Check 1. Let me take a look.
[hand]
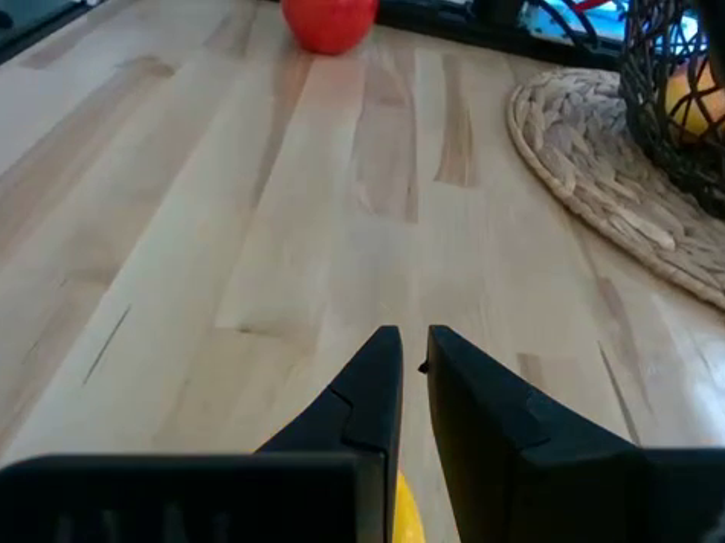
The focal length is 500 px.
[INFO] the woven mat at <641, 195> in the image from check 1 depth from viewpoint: 12.7 inches
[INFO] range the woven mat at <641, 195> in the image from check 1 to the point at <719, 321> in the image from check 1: 3.9 inches
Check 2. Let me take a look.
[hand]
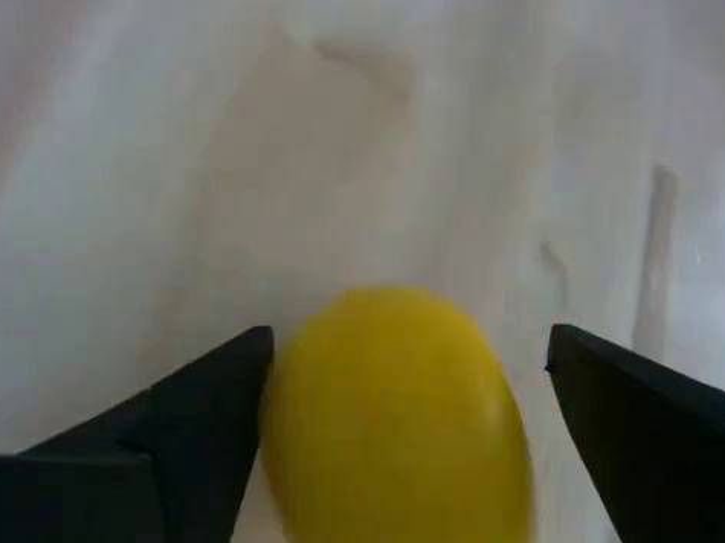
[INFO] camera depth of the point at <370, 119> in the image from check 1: 13.7 inches
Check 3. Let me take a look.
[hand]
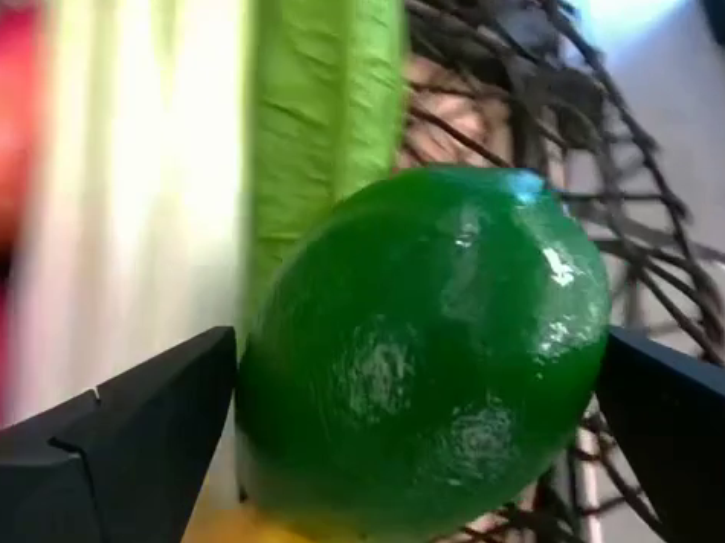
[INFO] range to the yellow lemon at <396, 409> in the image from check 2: 3.4 inches
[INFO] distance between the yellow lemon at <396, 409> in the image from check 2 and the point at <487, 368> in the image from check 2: 0.8 inches
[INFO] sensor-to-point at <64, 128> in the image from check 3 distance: 4.3 inches
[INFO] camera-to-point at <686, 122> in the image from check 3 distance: 76.0 inches
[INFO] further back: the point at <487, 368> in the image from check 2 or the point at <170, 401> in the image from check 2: The point at <487, 368> in the image from check 2
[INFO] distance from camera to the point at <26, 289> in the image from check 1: 7.5 inches
